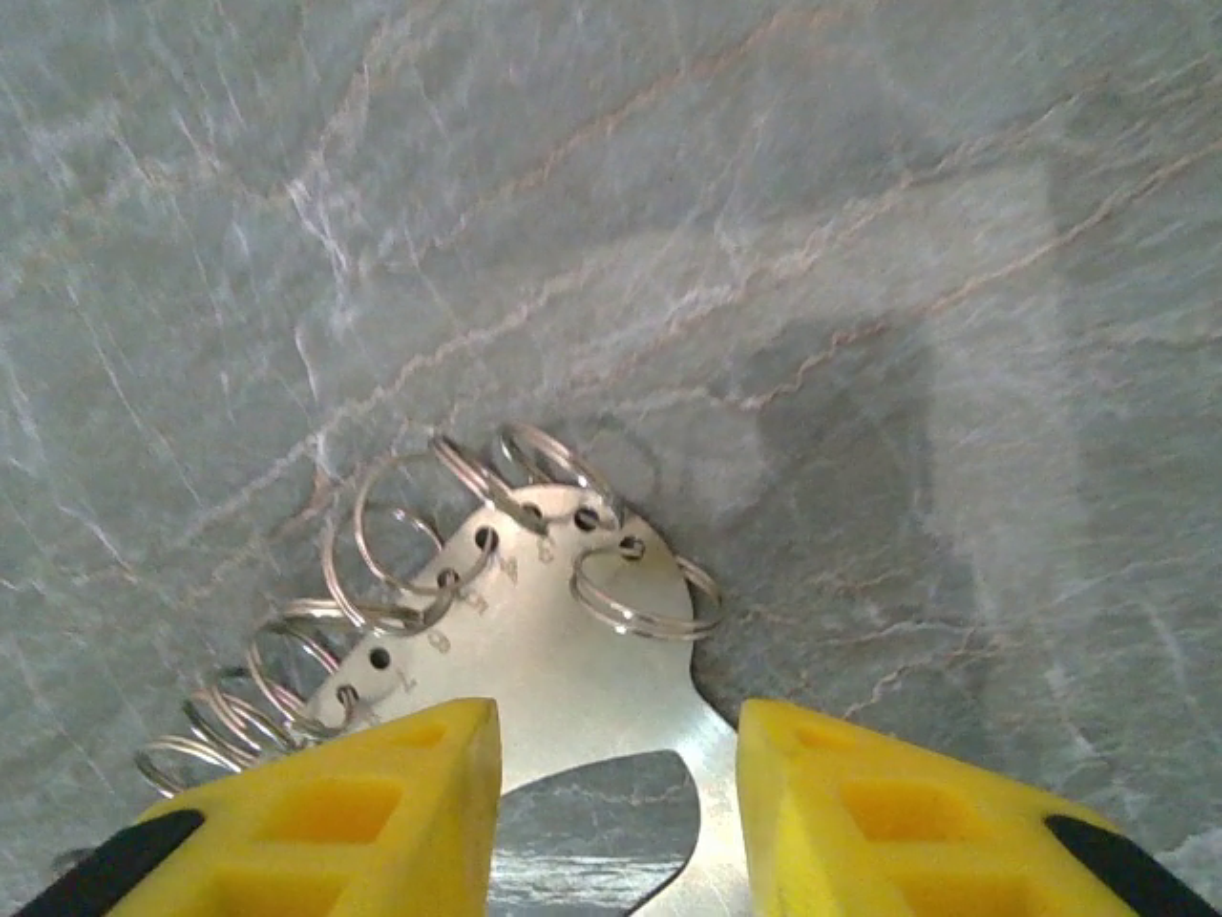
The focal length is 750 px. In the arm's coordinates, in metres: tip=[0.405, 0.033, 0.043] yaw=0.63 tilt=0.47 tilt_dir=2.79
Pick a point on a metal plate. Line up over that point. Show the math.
Metal plate: pixel (587, 692)
Where the gripper would land: (667, 662)
Gap right in the picture ~ -0.014 m
Gap up in the picture ~ -0.006 m
Picture right, in the arm's axes = (cos(yaw), sin(yaw)) = (cos(0.63), sin(0.63)) = (0.808, 0.589)
Picture up, in the arm's axes = (-sin(yaw), cos(yaw)) = (-0.589, 0.808)
Move = gap right * picture right + gap up * picture up = -0.014 * (0.808, 0.589) + (-0.006) * (-0.589, 0.808) = (-0.008, -0.013) m
New position = tip + move = (0.405, 0.033) + (-0.008, -0.013) = (0.397, 0.020) m
Length of the move = sqrt((-0.008)**2 + (-0.013)**2) = 0.015 m
Lined up to begin with (within 0.02 m)? 0.015 < 0.02, so yes
